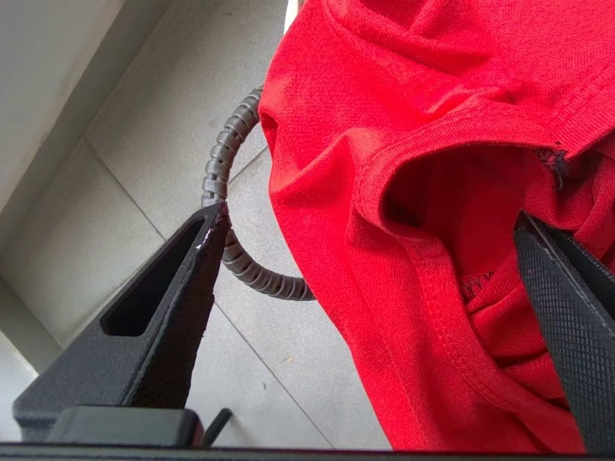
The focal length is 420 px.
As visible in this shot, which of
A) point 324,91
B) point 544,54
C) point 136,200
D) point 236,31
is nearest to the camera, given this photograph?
point 544,54

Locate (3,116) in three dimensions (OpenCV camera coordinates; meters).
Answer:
(-0.412, -0.155, 0.592)

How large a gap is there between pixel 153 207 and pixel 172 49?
28.0cm

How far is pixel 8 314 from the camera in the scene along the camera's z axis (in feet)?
3.594

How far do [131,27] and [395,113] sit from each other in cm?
59.6

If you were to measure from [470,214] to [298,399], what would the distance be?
0.790 m

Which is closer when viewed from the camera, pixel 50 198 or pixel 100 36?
pixel 100 36

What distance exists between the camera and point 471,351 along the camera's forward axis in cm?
11.9

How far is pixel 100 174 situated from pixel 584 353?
0.852m

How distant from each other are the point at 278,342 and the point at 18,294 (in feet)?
2.500

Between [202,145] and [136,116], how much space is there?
5.14 inches

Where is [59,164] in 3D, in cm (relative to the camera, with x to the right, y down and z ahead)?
(-47.5, -12.6, 83.0)

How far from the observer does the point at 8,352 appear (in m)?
1.070

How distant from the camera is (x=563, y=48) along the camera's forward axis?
0.101 metres

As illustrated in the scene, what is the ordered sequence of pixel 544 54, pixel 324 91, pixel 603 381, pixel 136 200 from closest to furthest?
pixel 603 381 < pixel 544 54 < pixel 324 91 < pixel 136 200

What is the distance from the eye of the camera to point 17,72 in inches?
20.92

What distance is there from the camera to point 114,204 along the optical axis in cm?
81.4

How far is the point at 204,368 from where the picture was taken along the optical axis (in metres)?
0.910

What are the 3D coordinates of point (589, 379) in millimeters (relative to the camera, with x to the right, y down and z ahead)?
(56, 29, 77)

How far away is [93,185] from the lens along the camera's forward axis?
0.818 metres

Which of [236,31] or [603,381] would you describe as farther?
[236,31]

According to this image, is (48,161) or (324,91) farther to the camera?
(48,161)

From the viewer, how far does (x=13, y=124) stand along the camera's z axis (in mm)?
621
